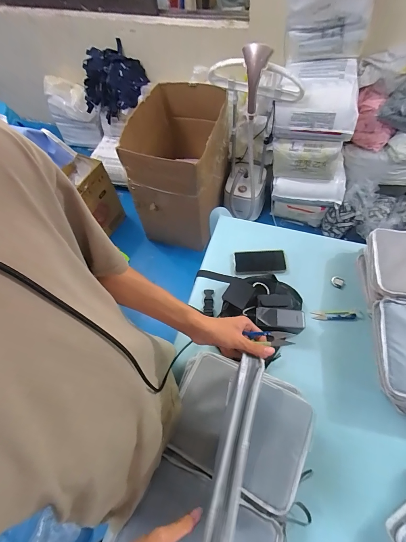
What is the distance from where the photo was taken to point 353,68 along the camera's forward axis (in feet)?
4.172

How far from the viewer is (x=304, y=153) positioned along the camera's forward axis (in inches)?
55.55

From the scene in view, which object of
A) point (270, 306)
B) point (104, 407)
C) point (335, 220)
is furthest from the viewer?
point (335, 220)

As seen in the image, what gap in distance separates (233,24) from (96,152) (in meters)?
1.207

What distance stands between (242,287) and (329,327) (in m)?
0.266

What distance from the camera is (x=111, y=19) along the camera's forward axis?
1.616 m

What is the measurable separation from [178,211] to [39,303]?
4.264 feet

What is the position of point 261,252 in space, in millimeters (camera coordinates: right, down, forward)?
(189, -60, 896)

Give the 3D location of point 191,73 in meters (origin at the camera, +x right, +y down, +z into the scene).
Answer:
(-0.071, -1.179, 1.665)

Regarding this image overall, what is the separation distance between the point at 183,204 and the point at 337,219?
2.993 feet

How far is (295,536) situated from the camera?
0.584 metres

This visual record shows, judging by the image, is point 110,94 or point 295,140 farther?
point 110,94

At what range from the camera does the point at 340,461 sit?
63.7cm

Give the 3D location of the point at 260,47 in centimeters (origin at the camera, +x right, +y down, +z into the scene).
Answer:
(23.1, -88.9, 111.3)

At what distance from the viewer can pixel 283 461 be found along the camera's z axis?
0.571 meters

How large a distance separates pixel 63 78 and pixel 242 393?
2.270m

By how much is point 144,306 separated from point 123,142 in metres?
1.202

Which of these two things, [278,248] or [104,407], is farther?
[278,248]

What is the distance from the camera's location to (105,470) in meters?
0.411

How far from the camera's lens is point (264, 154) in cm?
172.5

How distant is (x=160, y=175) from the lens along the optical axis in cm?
127.8

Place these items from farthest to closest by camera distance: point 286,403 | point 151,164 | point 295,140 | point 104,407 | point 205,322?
1. point 295,140
2. point 151,164
3. point 286,403
4. point 205,322
5. point 104,407

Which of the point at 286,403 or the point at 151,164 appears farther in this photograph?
the point at 151,164
